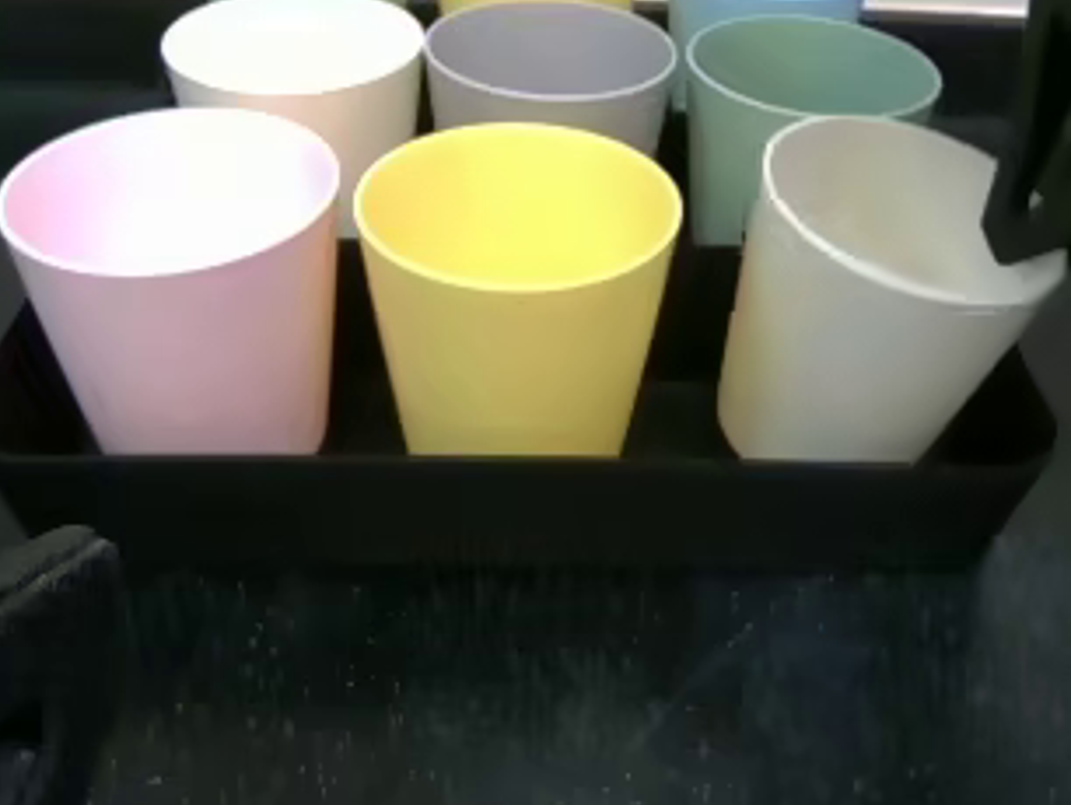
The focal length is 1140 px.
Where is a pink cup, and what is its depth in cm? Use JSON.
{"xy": [166, 211], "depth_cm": 29.0}
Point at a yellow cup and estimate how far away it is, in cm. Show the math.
Location: (516, 215)
Opposite edges: (518, 124), (518, 453)
Span in pixels = 453 - 124 = 329 px
Real span ≈ 8.3 cm
Distance from the camera = focal length * real span / span in pixels = 1140 * 8.3 / 329 = 28.8 cm
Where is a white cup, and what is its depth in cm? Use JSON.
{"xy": [883, 316], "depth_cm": 24.9}
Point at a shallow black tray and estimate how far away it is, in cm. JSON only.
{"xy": [673, 509], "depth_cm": 27.0}
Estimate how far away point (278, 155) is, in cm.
28.6
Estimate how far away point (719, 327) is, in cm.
34.4
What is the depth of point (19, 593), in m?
0.082
